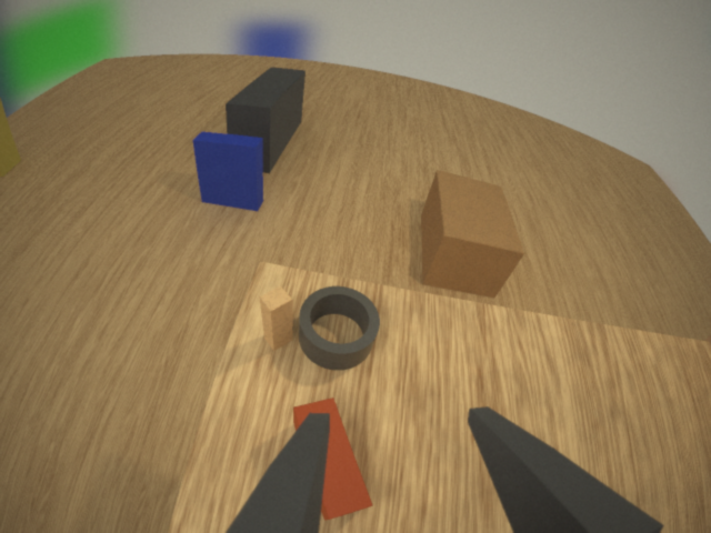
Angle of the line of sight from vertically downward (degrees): 43
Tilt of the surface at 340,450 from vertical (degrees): 90
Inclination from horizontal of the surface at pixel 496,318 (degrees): 0
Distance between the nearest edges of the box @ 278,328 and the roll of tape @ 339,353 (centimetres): 0.9
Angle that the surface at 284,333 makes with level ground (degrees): 90
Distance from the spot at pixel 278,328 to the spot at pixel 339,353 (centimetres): 8.0
